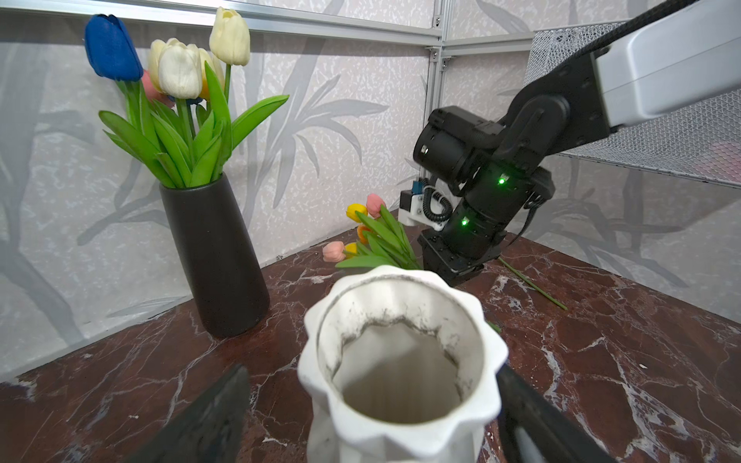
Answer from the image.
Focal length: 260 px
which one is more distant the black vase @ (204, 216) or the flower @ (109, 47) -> black vase
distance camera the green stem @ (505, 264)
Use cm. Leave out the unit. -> 51.8
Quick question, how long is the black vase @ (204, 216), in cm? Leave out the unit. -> 20.4
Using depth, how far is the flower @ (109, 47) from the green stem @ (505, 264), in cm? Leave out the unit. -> 60.6
